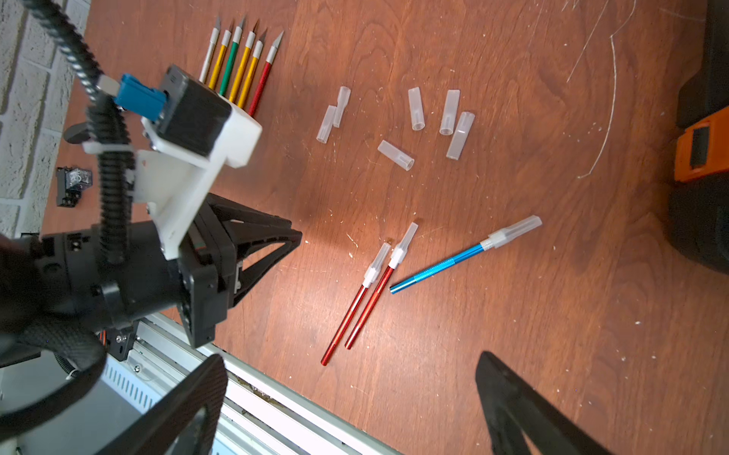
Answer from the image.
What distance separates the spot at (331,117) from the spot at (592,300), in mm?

Close to 292 mm.

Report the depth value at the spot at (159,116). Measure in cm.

I'd say 11.9 cm.

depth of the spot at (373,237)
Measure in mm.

Estimated at 274 mm.

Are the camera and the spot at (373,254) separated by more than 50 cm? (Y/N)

N.

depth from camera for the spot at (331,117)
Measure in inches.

11.6 in or so.

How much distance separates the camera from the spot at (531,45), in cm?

Estimated at 23.5 cm.

